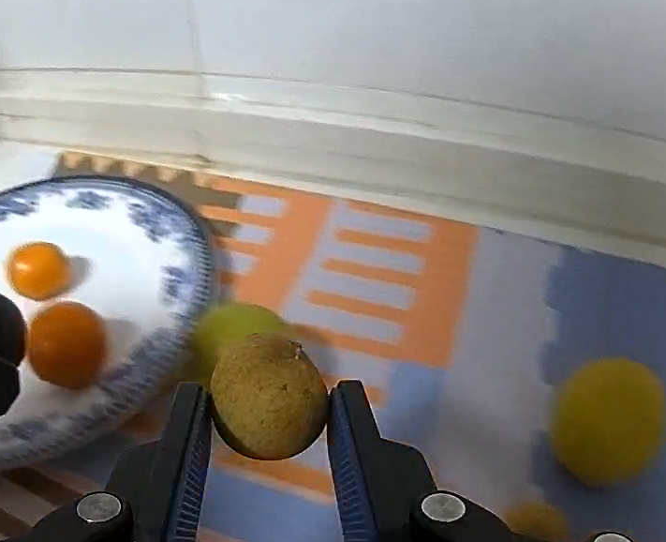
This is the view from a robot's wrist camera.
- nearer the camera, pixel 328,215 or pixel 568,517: Pixel 568,517
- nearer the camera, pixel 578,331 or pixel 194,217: Pixel 578,331
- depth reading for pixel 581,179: 316 millimetres
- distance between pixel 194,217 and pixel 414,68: 154 millimetres
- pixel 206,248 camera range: 298 millimetres
